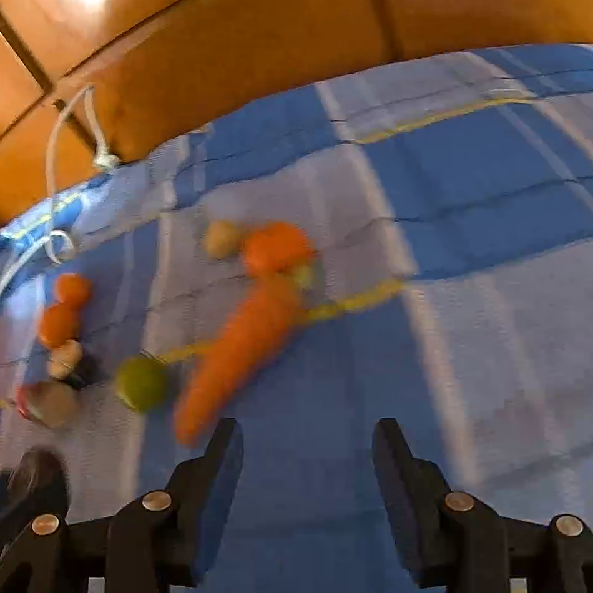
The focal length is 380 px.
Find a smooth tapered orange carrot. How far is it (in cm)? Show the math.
Location: (264, 321)
Edges: (178, 440), (292, 282)
Size in pixels = sqrt((292 - 178)^2 + (440 - 282)^2) = 195 px
True size ≈ 9.9 cm
Distance = focal length * true size / size in pixels = 380 * 9.9 / 195 = 19.3 cm
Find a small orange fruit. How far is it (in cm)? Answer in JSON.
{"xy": [73, 288], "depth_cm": 28.6}
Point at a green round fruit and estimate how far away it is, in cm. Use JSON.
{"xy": [139, 381], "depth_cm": 19.4}
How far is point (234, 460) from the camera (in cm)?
10.4
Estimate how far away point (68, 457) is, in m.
0.209
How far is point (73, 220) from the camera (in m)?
0.424
